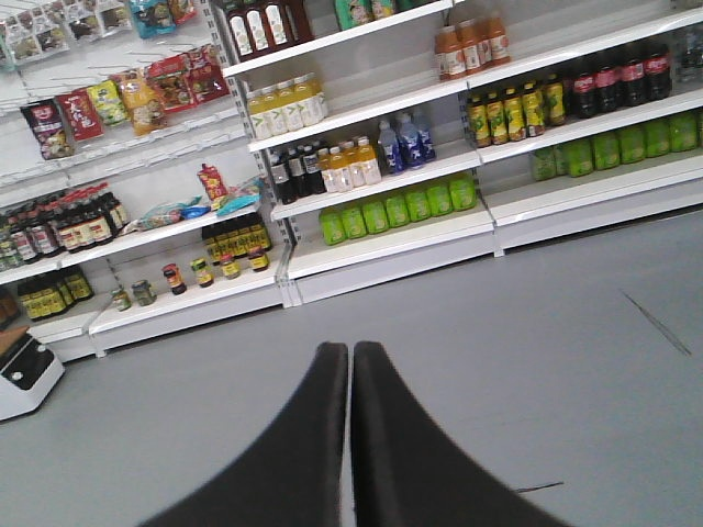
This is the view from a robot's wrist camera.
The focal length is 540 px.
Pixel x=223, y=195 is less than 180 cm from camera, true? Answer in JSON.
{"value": false}

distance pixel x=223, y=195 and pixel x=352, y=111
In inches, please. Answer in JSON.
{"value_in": 28.4}

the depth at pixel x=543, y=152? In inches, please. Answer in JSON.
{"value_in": 93.0}

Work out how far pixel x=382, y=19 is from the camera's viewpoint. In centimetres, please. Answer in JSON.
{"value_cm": 195.0}

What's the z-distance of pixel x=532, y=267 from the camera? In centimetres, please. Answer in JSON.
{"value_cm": 206.9}

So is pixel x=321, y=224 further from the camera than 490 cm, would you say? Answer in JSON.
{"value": false}

